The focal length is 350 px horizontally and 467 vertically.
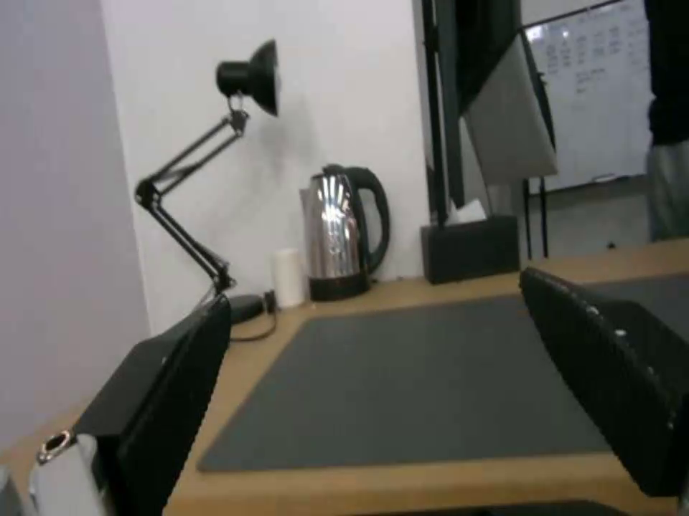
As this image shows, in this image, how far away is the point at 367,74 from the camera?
847 millimetres

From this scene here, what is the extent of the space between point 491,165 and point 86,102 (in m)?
1.867

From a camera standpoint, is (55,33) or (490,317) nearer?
(490,317)

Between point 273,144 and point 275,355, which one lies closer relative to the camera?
point 275,355

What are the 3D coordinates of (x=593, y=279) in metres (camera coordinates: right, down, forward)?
(0.435, 0.019, 0.613)

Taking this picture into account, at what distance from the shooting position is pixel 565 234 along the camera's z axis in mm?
2784

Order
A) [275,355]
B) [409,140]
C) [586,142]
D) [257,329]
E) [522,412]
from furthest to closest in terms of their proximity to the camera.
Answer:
[586,142], [409,140], [257,329], [275,355], [522,412]

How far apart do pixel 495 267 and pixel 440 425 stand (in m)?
0.546

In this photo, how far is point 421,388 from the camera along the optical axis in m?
0.344

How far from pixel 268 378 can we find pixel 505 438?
0.268m

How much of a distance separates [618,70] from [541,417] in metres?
2.939

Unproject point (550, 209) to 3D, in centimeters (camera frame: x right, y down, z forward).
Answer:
(163.5, -33.4, 278.7)

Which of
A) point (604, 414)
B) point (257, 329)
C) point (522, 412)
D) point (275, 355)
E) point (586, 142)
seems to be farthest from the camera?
point (586, 142)

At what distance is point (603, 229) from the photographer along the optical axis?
2682 millimetres

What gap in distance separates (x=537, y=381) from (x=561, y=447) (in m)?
0.095

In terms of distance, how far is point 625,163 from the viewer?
2474 millimetres

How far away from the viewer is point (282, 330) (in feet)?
2.036

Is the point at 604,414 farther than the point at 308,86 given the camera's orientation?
No

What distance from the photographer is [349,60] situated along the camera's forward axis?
849 mm

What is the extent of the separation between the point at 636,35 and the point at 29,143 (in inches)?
127.40

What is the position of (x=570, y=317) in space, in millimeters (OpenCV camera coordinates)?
(61, 11, 95)

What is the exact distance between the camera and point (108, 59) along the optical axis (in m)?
0.912

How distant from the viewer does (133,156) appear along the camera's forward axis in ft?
3.100
